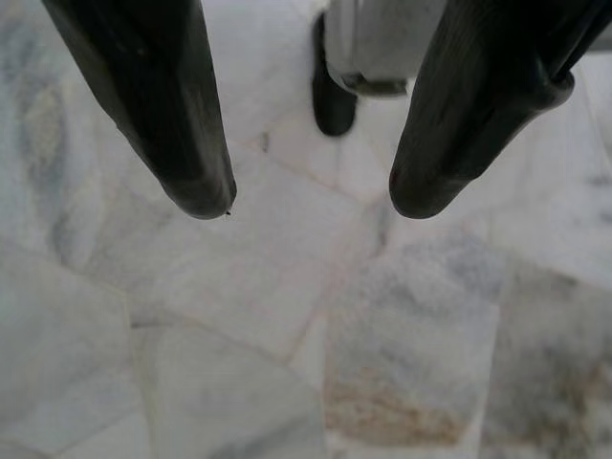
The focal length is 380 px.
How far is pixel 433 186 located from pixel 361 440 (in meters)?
0.757

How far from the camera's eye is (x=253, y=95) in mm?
602

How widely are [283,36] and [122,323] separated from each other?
549mm

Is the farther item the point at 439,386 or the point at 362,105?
the point at 439,386

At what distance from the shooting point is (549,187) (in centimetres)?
66.9

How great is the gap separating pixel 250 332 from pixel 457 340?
38.2 centimetres

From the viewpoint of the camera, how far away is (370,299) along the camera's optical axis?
674mm

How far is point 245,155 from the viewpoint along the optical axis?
0.619 metres

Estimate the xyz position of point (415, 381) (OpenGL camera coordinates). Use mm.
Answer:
(200, -284, -706)

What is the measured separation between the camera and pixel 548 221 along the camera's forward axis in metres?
0.678

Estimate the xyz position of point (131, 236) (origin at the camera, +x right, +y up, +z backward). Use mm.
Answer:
(-298, -13, -634)

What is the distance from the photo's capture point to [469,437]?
739 millimetres

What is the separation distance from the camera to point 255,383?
682 mm

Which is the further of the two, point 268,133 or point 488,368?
point 488,368

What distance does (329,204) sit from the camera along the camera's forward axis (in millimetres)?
642

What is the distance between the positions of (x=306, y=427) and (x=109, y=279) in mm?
444

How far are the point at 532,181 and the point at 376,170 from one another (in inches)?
11.13

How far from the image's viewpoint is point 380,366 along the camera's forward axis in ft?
2.282

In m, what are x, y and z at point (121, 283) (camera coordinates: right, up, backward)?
(-0.319, -0.093, -0.643)

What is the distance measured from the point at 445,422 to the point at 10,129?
920mm
